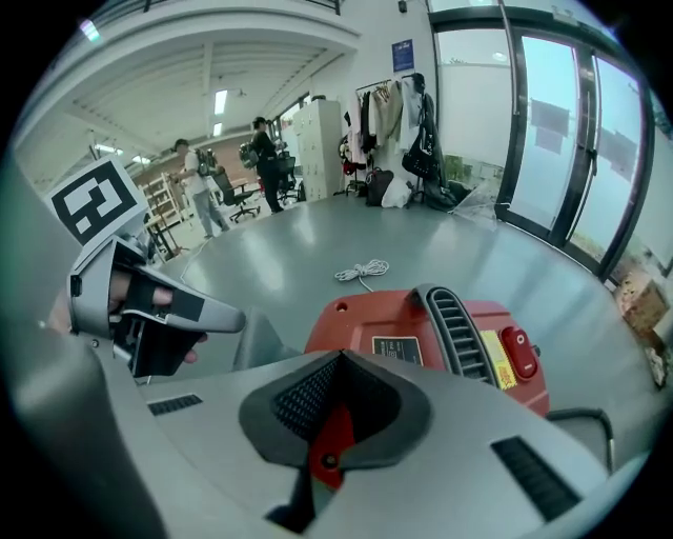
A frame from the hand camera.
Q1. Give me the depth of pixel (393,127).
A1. About 4.1ft

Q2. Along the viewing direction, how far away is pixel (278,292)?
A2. About 2.5ft

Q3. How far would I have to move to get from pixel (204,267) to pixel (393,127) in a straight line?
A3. About 7.2ft

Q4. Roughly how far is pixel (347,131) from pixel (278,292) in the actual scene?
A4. About 9.3ft

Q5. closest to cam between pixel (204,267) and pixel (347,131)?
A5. Pixel (204,267)

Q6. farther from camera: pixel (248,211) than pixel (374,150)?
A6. Yes

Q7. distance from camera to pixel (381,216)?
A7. About 5.0ft

